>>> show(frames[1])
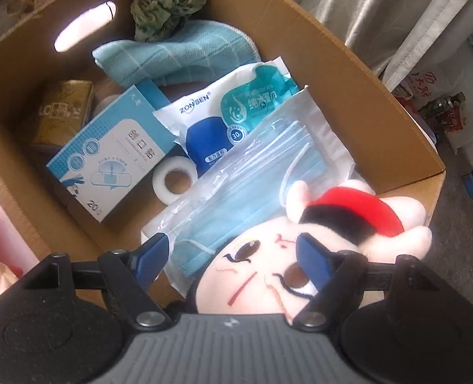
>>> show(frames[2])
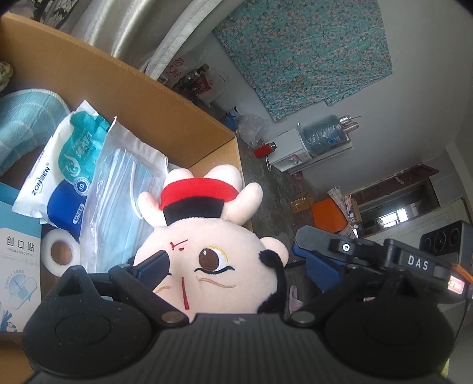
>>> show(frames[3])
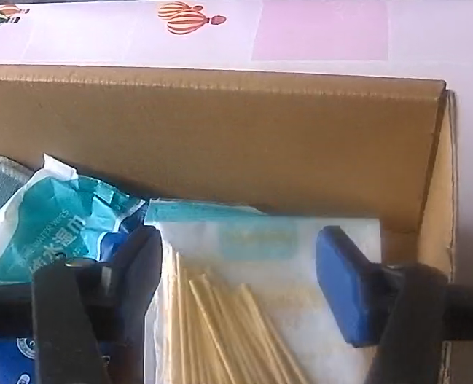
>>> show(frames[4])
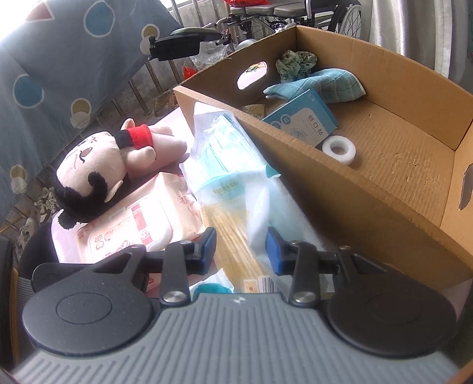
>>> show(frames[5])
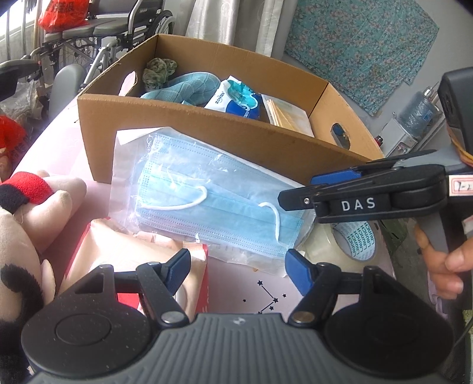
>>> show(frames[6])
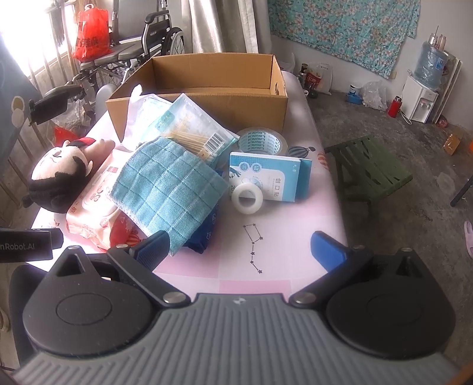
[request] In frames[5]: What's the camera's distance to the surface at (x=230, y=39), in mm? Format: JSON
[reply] {"value_mm": 661}
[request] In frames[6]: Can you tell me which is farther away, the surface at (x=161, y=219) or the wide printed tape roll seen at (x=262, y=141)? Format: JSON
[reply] {"value": "wide printed tape roll seen at (x=262, y=141)"}
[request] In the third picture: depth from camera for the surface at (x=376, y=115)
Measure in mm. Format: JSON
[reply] {"value_mm": 194}
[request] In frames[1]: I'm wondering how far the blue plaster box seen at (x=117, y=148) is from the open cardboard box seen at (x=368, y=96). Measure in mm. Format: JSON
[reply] {"value_mm": 246}
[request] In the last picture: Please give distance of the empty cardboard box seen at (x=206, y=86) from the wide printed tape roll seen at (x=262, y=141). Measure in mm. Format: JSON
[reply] {"value_mm": 335}
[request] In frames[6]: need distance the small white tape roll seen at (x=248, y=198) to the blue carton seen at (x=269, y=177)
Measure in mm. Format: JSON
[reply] {"value_mm": 48}
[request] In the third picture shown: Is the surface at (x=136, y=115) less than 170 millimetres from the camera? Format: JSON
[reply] {"value": false}
